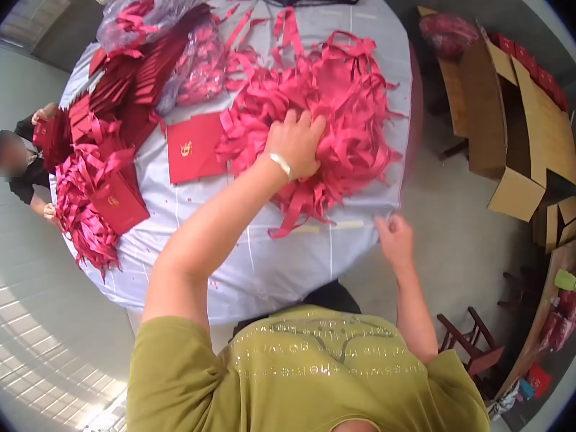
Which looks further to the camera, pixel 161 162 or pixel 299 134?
pixel 161 162

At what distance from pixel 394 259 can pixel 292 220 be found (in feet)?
0.675

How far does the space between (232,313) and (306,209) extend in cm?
28.5

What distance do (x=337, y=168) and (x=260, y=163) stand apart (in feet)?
0.444

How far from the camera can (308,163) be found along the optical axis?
0.341 m

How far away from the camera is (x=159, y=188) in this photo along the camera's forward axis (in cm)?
45.0

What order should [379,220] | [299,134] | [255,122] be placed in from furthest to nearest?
[379,220] > [255,122] > [299,134]

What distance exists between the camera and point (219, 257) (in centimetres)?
27.6

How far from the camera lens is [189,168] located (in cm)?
43.5

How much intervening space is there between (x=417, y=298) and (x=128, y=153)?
697 millimetres

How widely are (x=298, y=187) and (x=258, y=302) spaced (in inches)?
10.13

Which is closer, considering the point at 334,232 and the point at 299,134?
the point at 299,134

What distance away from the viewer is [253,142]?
35.6 cm

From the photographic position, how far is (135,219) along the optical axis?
1.519 feet

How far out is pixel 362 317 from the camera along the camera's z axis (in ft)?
0.910

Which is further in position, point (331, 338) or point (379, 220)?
point (379, 220)

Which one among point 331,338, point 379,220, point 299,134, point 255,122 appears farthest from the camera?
point 379,220

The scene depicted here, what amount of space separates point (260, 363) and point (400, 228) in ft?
1.103

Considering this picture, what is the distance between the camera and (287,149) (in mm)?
319

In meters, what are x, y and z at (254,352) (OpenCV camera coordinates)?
(-0.036, 0.147, 0.203)

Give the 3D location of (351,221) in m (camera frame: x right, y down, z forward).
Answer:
(0.123, 0.011, 0.415)

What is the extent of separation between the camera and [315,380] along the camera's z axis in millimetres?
177

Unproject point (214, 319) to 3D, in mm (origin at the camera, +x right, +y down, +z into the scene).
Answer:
(-170, 241, 458)
